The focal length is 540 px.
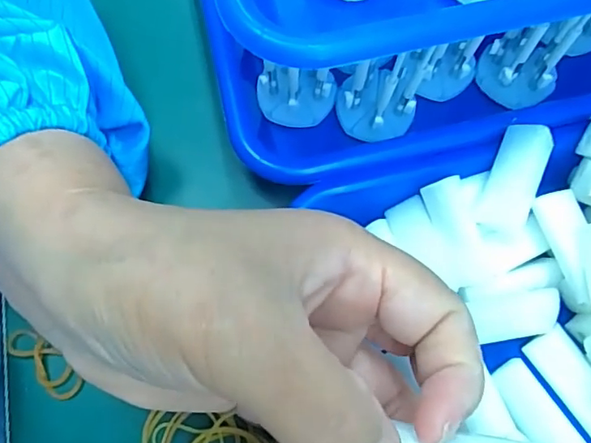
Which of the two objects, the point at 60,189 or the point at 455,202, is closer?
the point at 60,189

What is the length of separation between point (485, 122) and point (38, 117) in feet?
0.600

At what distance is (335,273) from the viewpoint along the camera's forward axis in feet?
0.493

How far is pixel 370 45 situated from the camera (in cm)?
16.8

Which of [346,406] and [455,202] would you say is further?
[455,202]

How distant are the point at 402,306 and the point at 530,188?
10.7cm

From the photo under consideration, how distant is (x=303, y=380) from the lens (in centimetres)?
12.1

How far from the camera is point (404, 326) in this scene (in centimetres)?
15.7

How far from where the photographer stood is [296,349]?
0.406ft

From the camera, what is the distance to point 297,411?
0.120 meters

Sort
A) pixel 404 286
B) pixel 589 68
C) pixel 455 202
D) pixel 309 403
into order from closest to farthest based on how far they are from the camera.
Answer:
pixel 309 403
pixel 404 286
pixel 455 202
pixel 589 68

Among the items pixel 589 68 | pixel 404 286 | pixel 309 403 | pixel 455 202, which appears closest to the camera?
pixel 309 403

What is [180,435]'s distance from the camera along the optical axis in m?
0.228

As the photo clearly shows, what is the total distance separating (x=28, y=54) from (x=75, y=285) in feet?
0.331

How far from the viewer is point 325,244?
5.93 inches

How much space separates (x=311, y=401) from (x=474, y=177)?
0.152m

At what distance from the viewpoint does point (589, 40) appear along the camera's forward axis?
27.6 centimetres

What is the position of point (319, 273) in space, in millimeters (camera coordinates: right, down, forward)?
(7, 14, 148)

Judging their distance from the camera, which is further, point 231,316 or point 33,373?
point 33,373

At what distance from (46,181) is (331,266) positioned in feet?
0.298

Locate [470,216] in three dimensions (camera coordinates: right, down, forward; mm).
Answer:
(75, -2, 231)

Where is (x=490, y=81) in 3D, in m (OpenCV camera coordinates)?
(0.099, -0.071, 0.273)

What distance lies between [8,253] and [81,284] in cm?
3.6
